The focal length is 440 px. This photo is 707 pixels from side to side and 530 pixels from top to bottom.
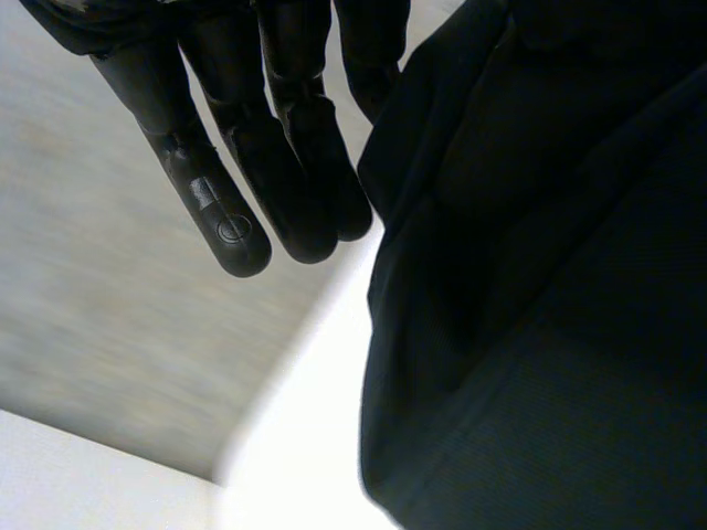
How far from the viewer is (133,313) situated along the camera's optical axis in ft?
1.858

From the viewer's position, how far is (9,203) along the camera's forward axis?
0.497 m

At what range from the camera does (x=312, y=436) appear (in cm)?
49.3

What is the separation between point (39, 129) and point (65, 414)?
36.0 cm

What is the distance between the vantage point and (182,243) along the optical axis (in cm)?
56.8

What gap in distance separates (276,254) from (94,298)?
23.7 cm

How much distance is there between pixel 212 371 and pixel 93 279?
198mm

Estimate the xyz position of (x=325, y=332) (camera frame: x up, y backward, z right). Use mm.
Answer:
(-88, -597, -40)

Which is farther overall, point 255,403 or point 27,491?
point 255,403

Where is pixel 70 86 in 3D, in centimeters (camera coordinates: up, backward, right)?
(20.9, -49.2, -32.6)

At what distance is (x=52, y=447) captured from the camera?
1.733 ft

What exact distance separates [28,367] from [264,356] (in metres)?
0.295

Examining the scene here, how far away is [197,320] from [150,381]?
10.5 cm

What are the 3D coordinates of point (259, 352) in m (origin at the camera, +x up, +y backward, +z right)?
(-0.123, -0.634, -0.140)

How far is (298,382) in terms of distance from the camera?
586mm

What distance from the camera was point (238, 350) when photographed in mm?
623

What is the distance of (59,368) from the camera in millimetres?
552

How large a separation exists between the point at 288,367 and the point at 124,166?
1.128 feet

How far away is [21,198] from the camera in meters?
0.500
